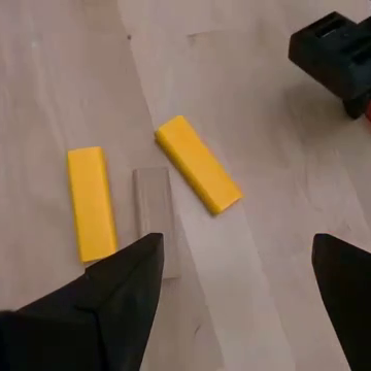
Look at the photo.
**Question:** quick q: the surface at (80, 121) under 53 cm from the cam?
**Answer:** Yes

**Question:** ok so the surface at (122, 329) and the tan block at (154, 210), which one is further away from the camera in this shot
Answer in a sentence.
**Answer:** Checking the surface at (122, 329) against the tan block at (154, 210), the farther from the camera turns out to be the tan block at (154, 210).

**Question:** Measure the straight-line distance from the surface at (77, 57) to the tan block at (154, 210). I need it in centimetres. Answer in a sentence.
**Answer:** The Euclidean distance from the surface at (77, 57) to the tan block at (154, 210) measures 13.3 cm.

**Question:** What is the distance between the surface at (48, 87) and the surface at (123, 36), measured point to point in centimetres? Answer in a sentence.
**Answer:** The Euclidean distance from the surface at (48, 87) to the surface at (123, 36) measures 7.1 cm.

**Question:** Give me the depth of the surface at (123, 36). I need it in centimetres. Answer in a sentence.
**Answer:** Seen from the camera, the surface at (123, 36) lies at a depth of 26.8 cm.

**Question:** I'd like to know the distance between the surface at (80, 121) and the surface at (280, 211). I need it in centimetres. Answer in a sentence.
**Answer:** The distance of the surface at (80, 121) from the surface at (280, 211) is about 16.1 cm.

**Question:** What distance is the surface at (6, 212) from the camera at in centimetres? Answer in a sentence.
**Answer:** The photo places the surface at (6, 212) at a depth of 22.7 cm.

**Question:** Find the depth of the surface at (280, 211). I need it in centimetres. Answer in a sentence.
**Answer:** Along the camera's viewing axis, the surface at (280, 211) is 24.5 cm out.

